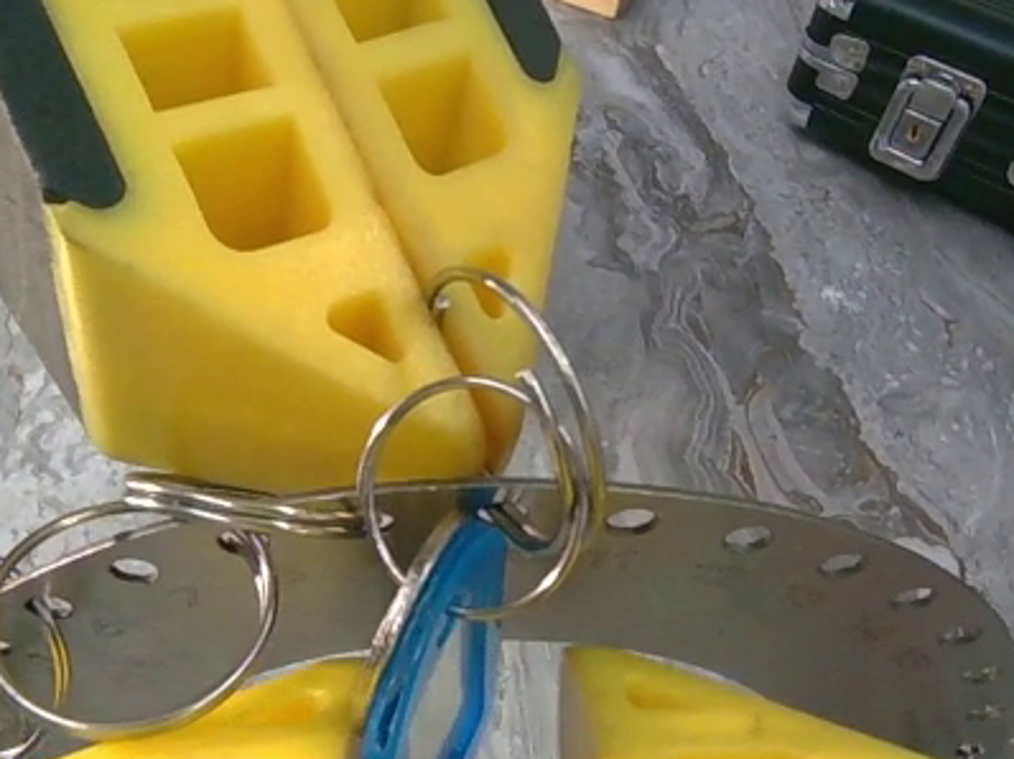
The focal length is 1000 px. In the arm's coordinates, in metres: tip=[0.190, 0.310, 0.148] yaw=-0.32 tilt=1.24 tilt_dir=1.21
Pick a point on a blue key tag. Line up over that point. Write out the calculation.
Blue key tag: at (429, 694)
Going straight down, the gripper lands at: (473, 701)
Offset right in the image: about -0.005 m
Offset up in the image: about -0.004 m
Image right, in the arm's axes = (cos(yaw), sin(yaw)) = (cos(-0.32), sin(-0.32)) = (0.949, -0.315)
Image up, in the arm's axes = (-sin(yaw), cos(yaw)) = (0.315, 0.949)
Move = offset right * image right + offset up * image up = -0.005 * (0.949, -0.315) + (-0.004) * (0.315, 0.949) = (-0.006, -0.002) m
New position = tip + move = (0.190, 0.310) + (-0.006, -0.002) = (0.184, 0.308) m
Length of the move = sqrt((-0.006)^2 + (-0.002)^2) = 0.006 m
Already lined up (within 0.02 m)? 0.006 < 0.02, so yes
